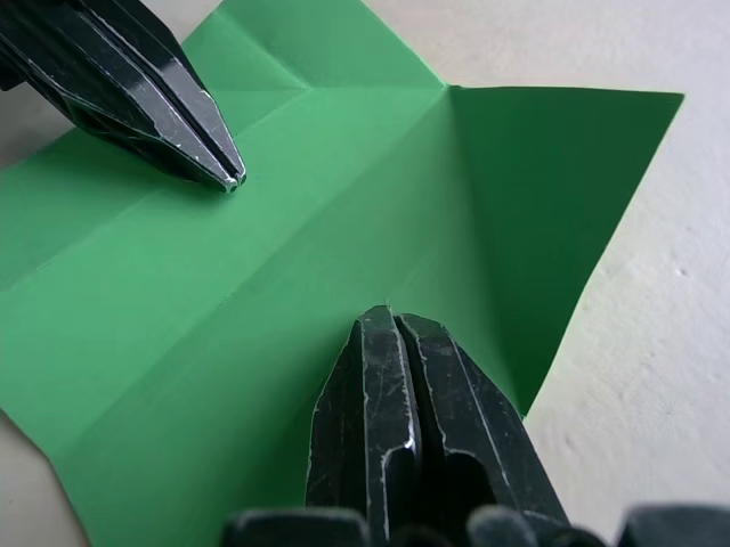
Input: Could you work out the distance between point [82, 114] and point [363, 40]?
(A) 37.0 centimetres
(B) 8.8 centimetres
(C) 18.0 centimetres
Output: (B) 8.8 centimetres
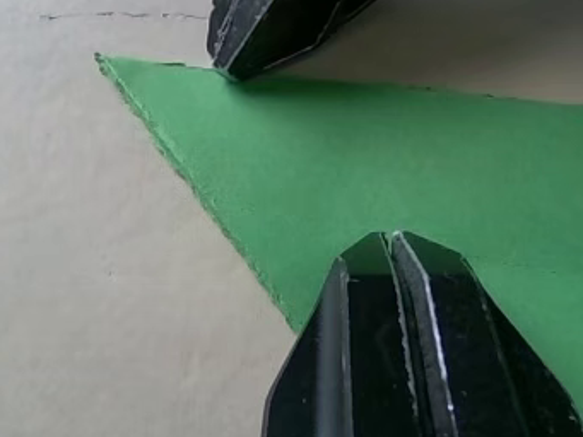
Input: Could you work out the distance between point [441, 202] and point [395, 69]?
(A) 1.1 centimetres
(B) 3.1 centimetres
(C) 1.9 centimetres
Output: (B) 3.1 centimetres
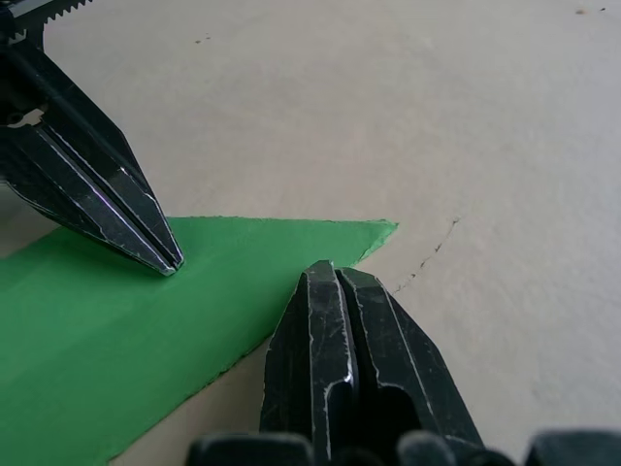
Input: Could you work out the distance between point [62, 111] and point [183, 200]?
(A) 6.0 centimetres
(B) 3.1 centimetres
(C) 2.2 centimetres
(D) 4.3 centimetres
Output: (D) 4.3 centimetres
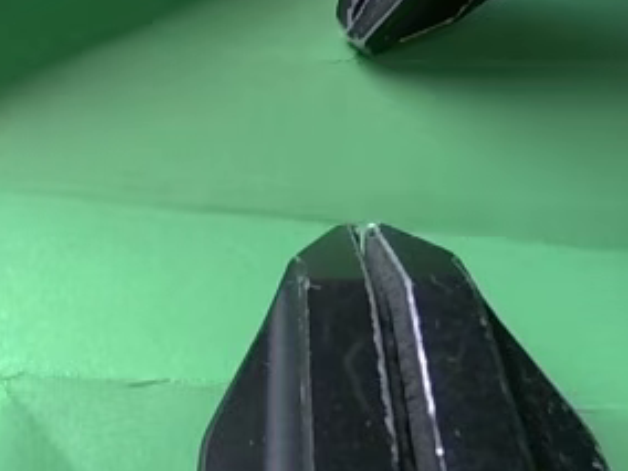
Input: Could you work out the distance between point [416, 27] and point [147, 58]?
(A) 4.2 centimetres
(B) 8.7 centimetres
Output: (A) 4.2 centimetres
